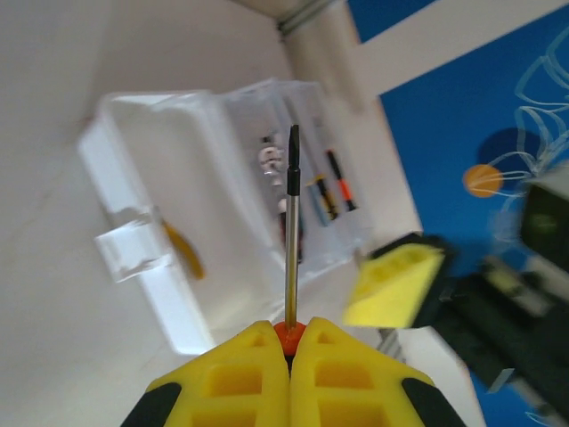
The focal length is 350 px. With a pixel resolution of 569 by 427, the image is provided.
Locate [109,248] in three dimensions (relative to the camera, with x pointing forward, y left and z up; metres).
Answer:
(0.328, 0.165, -0.033)

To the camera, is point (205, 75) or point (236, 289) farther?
point (205, 75)

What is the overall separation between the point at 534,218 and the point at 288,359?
145 mm

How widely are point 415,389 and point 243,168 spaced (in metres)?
0.38

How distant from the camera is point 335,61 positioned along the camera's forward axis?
2.472 feet

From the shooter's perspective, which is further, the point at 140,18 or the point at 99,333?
the point at 140,18

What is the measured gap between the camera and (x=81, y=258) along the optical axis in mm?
315

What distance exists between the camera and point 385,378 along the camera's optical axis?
2.50 inches

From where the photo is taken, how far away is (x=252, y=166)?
0.43m

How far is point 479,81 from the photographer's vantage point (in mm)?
620

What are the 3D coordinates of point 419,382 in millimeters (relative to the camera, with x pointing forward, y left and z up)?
(62, -24, -30)

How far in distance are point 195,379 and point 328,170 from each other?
0.42m

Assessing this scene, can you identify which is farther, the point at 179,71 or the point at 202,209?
the point at 179,71

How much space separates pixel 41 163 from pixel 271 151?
0.772 feet

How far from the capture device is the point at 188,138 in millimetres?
445

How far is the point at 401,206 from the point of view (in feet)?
2.40

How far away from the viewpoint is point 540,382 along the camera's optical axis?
0.17 metres
